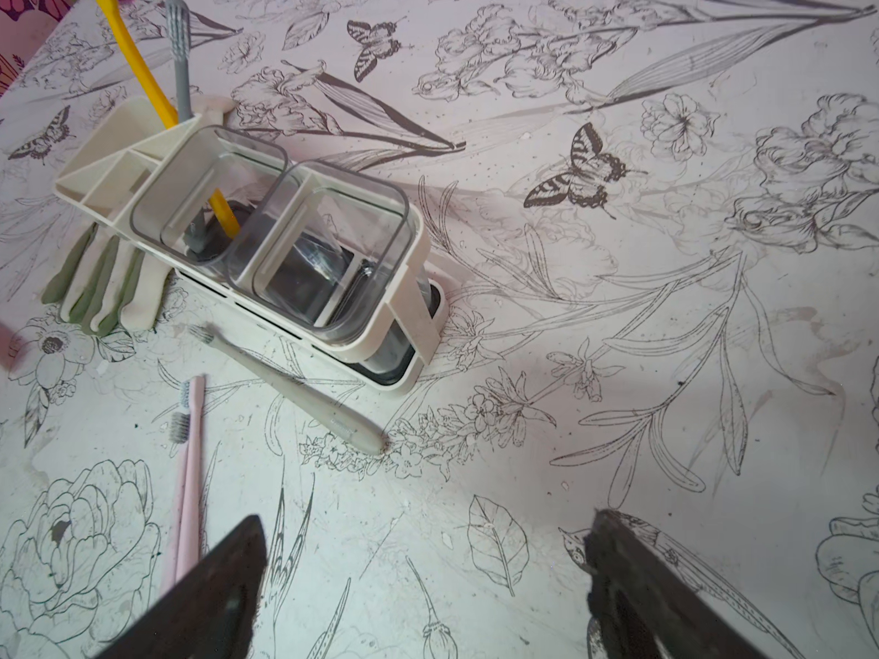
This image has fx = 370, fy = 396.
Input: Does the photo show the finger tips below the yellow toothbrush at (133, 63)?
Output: Yes.
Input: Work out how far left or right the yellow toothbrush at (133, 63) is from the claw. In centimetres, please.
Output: Just about 16.0 cm to the left.
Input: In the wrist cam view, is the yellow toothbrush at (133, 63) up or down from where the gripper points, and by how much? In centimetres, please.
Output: The yellow toothbrush at (133, 63) is 11.6 cm up.
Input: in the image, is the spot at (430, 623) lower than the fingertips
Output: Yes.
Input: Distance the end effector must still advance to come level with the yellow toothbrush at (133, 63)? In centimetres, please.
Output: Close to 17.6 cm.
